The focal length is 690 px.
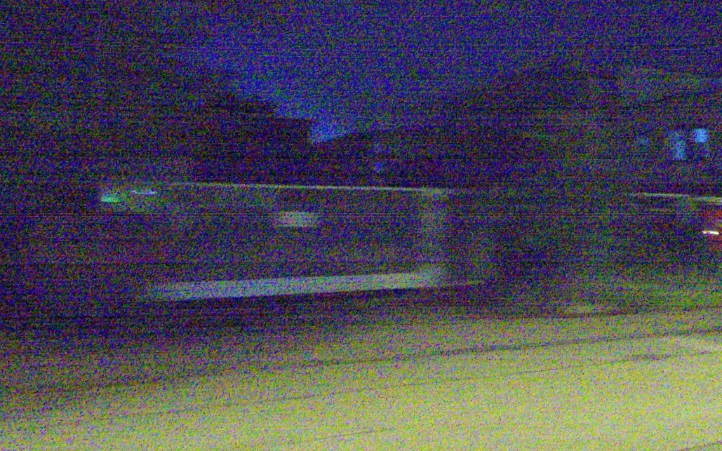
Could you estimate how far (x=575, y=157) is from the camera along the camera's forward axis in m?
9.93

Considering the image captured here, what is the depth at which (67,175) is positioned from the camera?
34.4ft

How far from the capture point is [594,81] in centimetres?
3844

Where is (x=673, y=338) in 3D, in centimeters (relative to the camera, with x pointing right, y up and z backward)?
(369, -129, -768)

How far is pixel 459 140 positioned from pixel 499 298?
40.4m

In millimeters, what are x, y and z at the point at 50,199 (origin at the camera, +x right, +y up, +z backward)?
(-3881, 327, -9735)

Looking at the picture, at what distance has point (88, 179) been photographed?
29.0 ft

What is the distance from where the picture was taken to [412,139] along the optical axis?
192 ft

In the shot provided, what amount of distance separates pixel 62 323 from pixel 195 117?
330 centimetres

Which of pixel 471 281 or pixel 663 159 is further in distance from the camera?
pixel 663 159

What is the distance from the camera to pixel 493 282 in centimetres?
1247

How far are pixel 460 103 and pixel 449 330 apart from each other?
43553mm

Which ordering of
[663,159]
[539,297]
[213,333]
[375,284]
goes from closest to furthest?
[213,333], [539,297], [375,284], [663,159]

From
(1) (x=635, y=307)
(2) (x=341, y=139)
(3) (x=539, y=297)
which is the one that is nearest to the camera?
(1) (x=635, y=307)

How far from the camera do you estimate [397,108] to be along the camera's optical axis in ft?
203

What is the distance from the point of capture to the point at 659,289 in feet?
35.6

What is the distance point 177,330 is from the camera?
8.71 metres

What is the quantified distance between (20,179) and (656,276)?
9.54 m

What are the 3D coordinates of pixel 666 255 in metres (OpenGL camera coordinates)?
(6.34, -0.61, -13.55)

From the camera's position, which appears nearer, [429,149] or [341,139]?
[341,139]

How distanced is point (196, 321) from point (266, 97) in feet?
171

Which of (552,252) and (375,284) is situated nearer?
(552,252)

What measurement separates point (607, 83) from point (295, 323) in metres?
34.8
